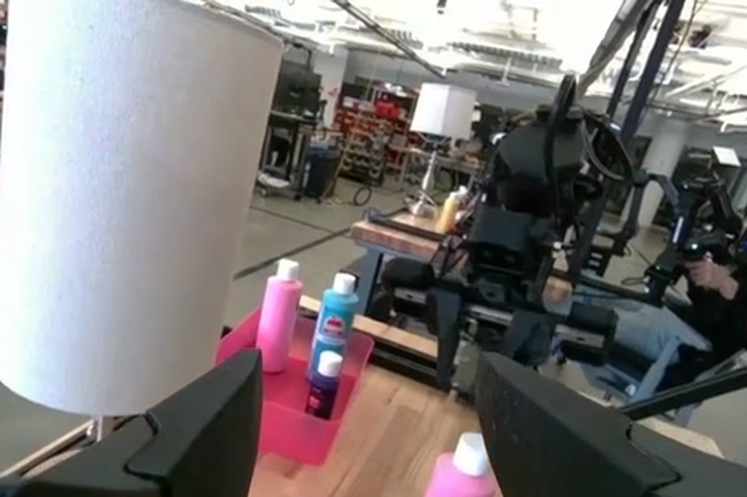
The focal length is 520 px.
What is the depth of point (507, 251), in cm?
38.8
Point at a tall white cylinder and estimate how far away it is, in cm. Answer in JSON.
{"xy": [136, 121], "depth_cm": 27.1}
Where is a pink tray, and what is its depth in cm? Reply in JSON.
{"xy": [297, 435], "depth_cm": 57.5}
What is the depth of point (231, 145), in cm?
30.5
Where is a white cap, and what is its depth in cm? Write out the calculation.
Pixel: (469, 457)
Edges: (471, 433), (471, 475)
Size in the image = 475 - 433 = 42 px
Actual size ~ 3.1 cm
Depth = focal length * actual size / size in the image = 520 * 3.1 / 42 = 38.4 cm
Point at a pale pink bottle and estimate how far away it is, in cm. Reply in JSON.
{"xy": [461, 489], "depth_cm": 39.0}
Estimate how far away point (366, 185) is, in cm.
565.6
